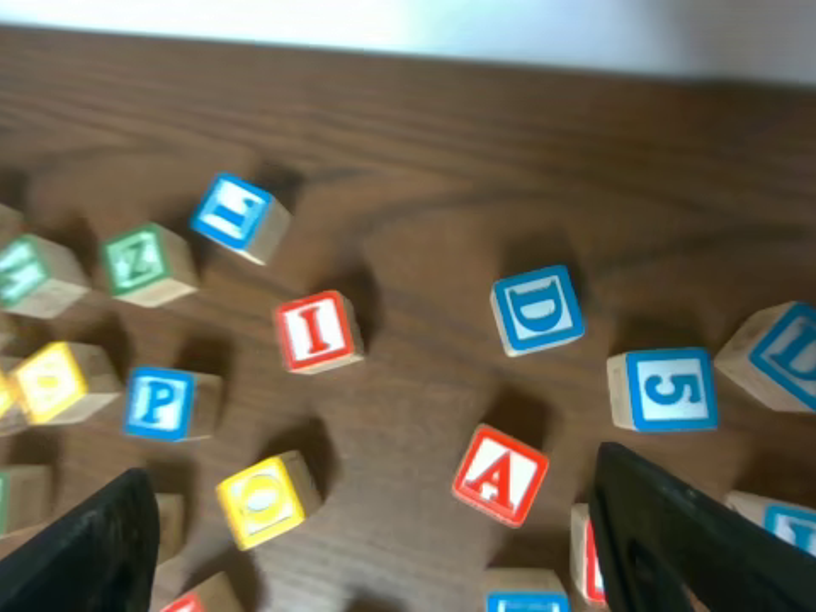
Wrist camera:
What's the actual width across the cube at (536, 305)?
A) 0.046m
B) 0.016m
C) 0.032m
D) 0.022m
C
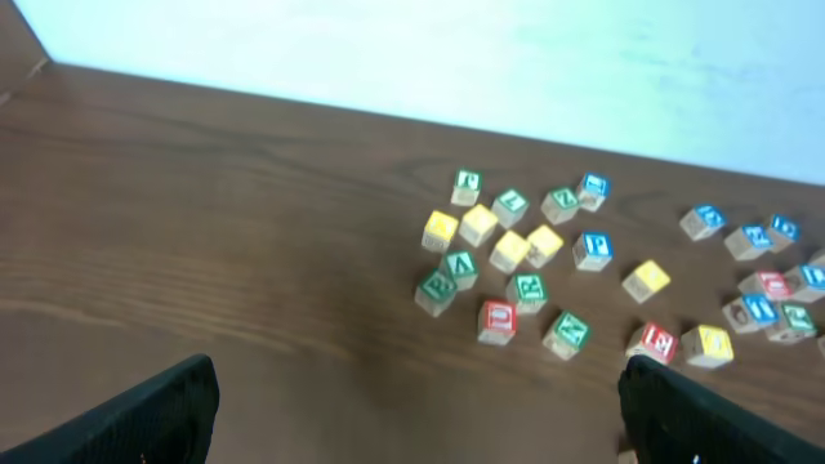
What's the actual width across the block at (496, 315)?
0.036m
